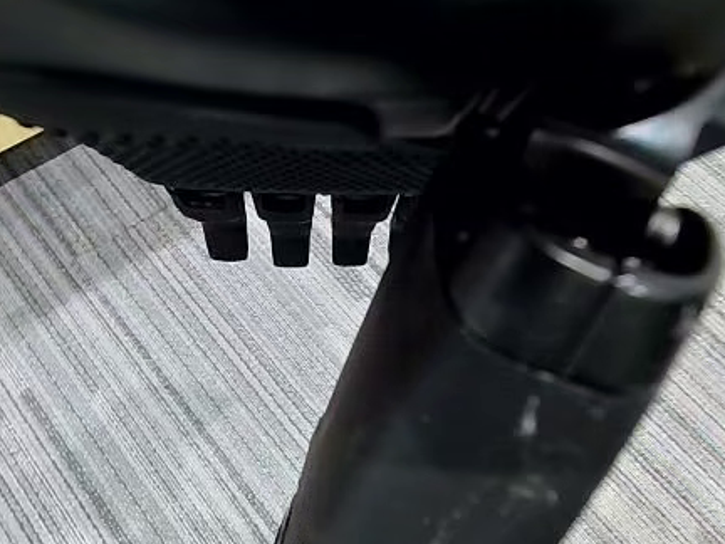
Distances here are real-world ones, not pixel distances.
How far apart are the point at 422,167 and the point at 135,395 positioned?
618 mm

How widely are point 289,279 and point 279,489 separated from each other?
275 millimetres

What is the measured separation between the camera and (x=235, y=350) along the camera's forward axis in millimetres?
639

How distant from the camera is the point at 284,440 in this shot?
59.1 centimetres

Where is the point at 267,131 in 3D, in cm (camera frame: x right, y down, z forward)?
(-1.1, -1.6, 6.2)

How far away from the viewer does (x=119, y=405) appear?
590mm

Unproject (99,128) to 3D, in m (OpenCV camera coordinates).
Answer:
(-0.031, -0.017, 0.062)

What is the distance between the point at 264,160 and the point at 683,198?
93.5cm

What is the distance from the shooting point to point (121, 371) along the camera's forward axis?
60.9 centimetres

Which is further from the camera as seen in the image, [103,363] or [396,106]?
[103,363]

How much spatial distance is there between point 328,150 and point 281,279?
637 mm

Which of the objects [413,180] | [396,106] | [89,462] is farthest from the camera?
[89,462]

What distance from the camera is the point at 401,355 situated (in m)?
0.060

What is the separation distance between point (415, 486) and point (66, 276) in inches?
28.34

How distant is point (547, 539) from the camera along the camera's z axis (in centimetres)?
6.2

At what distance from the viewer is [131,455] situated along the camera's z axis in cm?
56.3

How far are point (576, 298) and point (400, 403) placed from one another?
0.077ft

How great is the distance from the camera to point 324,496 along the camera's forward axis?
7.1 cm

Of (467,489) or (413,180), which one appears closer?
(467,489)

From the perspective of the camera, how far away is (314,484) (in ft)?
0.242

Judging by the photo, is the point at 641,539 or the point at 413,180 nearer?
the point at 413,180

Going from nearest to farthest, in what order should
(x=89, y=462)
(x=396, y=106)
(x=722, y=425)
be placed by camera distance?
(x=396, y=106), (x=89, y=462), (x=722, y=425)

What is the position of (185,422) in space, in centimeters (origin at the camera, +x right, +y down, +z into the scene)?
(-21.2, 18.1, 58.9)
